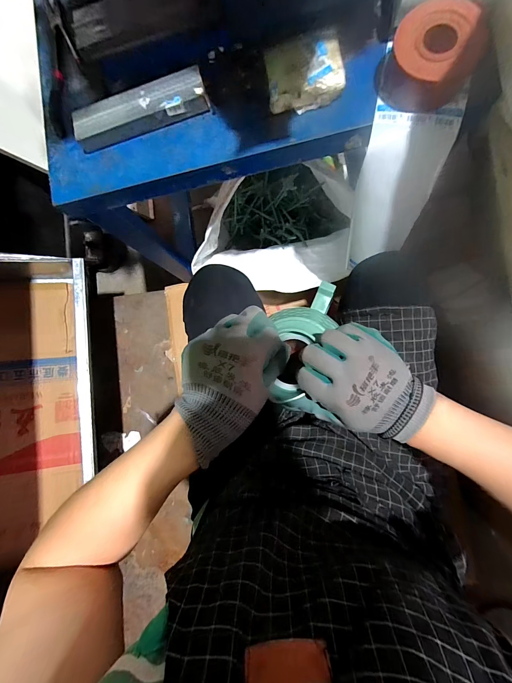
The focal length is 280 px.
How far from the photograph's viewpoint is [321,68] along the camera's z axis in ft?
1.193

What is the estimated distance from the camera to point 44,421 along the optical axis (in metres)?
0.826

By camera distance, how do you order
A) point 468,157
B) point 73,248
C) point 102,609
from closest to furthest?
point 102,609 < point 468,157 < point 73,248

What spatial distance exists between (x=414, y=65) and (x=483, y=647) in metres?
0.557

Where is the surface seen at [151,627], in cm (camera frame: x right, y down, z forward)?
(-7.2, 19.9, 19.7)

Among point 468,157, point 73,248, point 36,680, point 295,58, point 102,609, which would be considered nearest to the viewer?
point 36,680

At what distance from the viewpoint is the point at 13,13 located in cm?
83.5

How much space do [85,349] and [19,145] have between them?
64.5 cm

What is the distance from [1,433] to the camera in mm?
803

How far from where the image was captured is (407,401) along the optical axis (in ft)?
0.896

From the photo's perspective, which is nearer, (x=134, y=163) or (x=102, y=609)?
(x=102, y=609)

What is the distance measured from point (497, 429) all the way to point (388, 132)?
38.6cm

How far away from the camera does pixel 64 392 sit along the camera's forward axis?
84.7 centimetres

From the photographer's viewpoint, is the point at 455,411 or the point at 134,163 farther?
the point at 134,163

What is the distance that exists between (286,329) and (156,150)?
34.7cm

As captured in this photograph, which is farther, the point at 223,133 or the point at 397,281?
the point at 397,281

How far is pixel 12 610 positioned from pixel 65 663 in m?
0.087

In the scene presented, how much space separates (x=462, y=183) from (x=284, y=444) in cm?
53.4

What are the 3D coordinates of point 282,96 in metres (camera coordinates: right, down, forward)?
(0.035, -0.327, 0.377)

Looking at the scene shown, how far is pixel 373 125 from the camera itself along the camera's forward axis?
1.244 ft

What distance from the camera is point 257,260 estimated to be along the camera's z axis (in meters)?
0.795

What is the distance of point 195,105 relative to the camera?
0.404 metres

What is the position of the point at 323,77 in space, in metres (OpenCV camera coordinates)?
(0.087, -0.338, 0.363)
